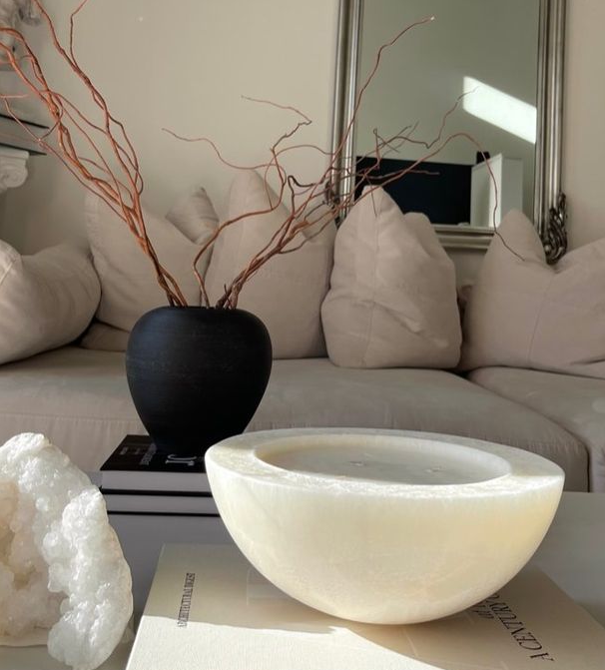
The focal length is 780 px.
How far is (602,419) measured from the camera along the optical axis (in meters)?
1.57

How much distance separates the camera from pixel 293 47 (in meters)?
2.85

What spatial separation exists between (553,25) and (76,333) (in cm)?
212

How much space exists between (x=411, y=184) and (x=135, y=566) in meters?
2.34

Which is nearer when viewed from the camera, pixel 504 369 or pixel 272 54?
pixel 504 369

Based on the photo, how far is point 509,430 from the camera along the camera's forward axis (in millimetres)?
1495

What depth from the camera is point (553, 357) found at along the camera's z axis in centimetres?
224

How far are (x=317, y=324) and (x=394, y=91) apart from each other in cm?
107

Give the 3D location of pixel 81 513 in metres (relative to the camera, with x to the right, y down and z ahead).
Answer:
(-0.14, 0.12, 0.51)

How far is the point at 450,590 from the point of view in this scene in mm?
453

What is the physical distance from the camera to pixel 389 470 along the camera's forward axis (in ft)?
1.67

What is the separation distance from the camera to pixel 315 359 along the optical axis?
225cm

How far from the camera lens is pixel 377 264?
2175 millimetres

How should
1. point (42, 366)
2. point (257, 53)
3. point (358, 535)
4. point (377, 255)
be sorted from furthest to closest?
point (257, 53)
point (377, 255)
point (42, 366)
point (358, 535)

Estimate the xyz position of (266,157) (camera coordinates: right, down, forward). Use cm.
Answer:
(-13, -64, 280)

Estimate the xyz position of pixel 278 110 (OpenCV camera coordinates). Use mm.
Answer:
(-88, -814, 2823)

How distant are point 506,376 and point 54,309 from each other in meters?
1.19

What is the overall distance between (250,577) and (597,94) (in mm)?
2892

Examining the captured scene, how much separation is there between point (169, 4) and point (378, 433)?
2.59m

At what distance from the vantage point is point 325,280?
227cm

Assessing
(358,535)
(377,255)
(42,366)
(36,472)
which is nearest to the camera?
(358,535)

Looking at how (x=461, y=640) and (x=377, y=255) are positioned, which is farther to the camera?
(x=377, y=255)

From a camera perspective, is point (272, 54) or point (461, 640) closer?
point (461, 640)
